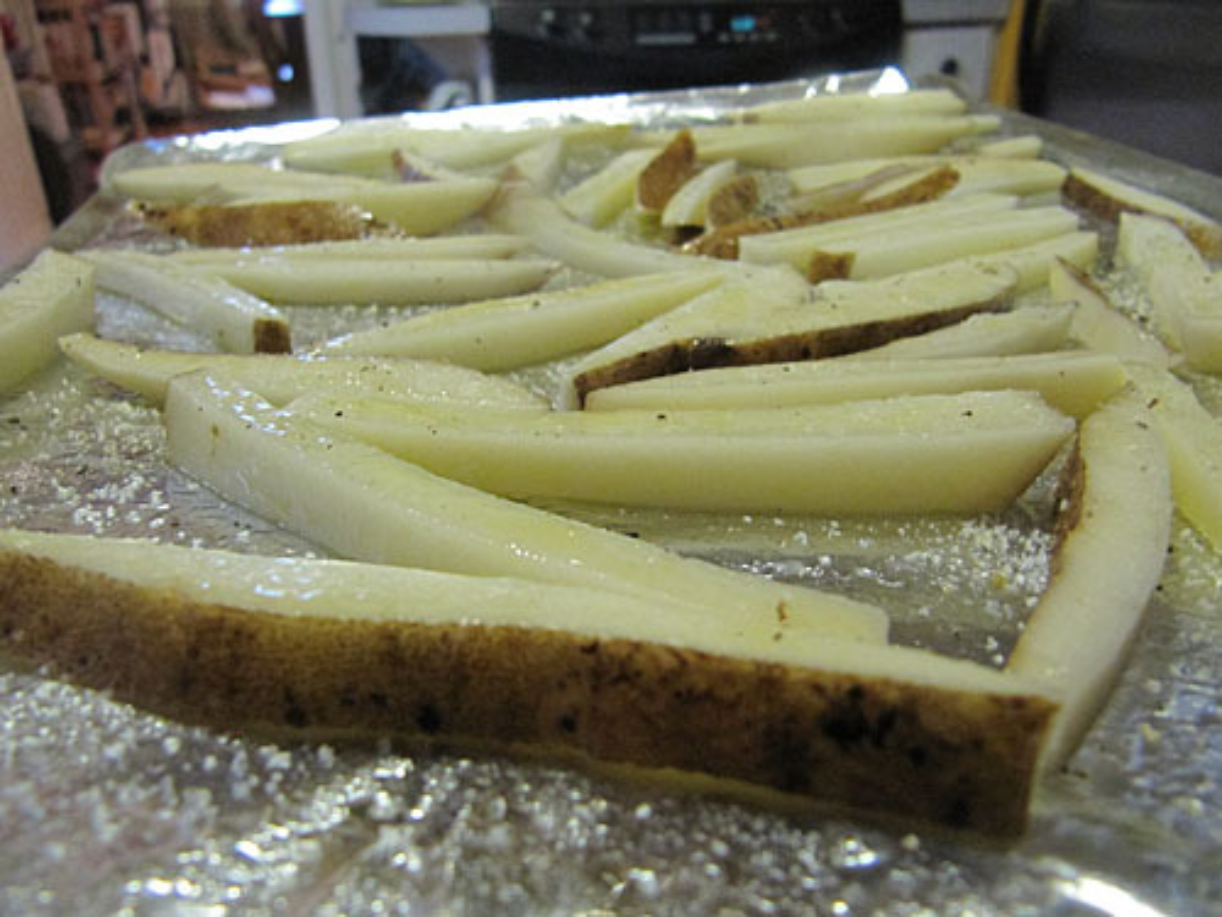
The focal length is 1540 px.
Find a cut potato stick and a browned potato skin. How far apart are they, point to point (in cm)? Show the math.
Cut potato stick: at (734, 448), depth ≈ 21.0 cm
Browned potato skin: at (768, 346), depth ≈ 24.0 cm
Gap in the image plane ≈ 1.8 cm
Depth gap = 24.0 − 21.0 = 3.0 cm
Distance = √(gap in the image plane² + depth gap²) = √(1.8² + 3.0²) = 3.5 cm
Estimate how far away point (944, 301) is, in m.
0.254
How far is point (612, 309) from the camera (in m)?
0.265
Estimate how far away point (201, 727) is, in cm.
18.2
